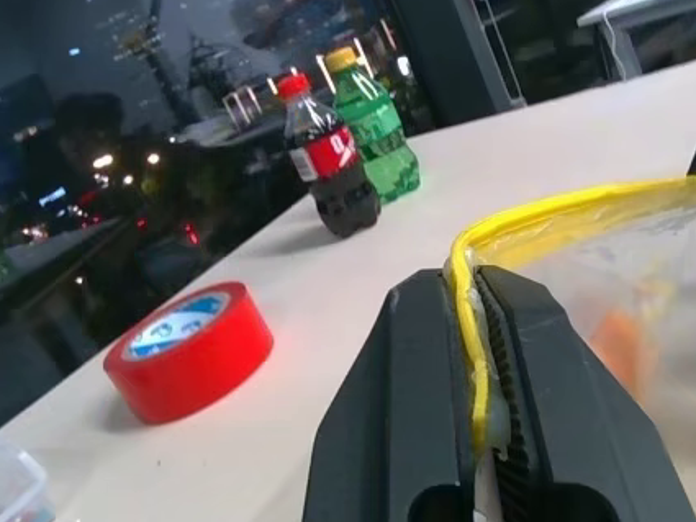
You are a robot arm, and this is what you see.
**Which one is farther, camera-wise: the point at [108, 365] or the point at [513, 441]? Reply in plain English.**
Of the point at [108, 365] and the point at [513, 441], the one sitting further away is the point at [108, 365].

**What depth would a depth sensor at the camera report for the point at [348, 247]? Reply in plain English.**
Looking through the camera, the point at [348, 247] is about 59 centimeters away.

**Range to the point at [184, 416]? Reply in plain English.**
From the viewpoint of this photo, the point at [184, 416] is 44 centimeters away.

**What is the depth value of the point at [153, 316]? Reply in plain English.**
The point at [153, 316] is at a depth of 51 centimeters.

**Guess how far the point at [87, 391] is from the lens. Reply in plain English.**
The depth of the point at [87, 391] is 57 centimeters.

